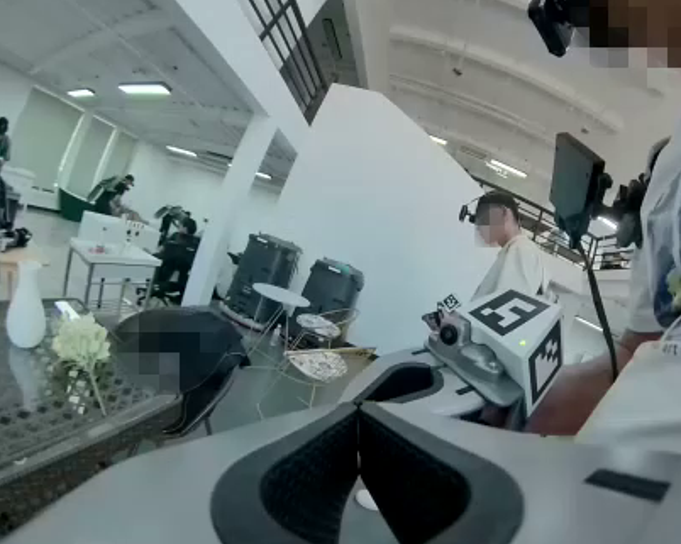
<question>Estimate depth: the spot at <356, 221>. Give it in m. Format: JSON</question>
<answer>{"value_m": 3.36}</answer>
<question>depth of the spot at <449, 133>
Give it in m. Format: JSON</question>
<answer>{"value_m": 6.14}</answer>
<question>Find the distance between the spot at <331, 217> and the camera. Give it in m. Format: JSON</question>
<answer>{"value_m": 3.41}</answer>
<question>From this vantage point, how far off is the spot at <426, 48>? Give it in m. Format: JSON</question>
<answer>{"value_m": 4.25}</answer>
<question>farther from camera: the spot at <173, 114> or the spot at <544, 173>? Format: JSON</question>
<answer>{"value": "spot at <544, 173>"}</answer>
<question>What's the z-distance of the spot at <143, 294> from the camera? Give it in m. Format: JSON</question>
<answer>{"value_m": 2.91}</answer>
